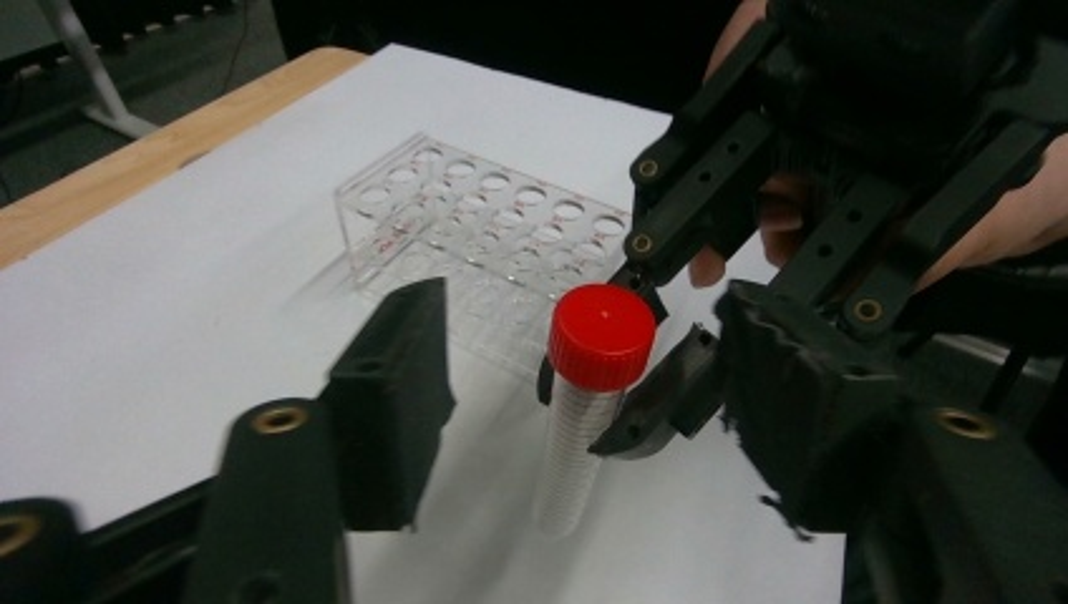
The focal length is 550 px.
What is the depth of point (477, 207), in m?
0.300
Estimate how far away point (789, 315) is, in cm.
8.4
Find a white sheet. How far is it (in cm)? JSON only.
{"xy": [182, 313], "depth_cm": 32.5}
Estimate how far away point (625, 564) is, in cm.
24.0
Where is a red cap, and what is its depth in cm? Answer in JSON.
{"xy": [603, 333], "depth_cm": 10.6}
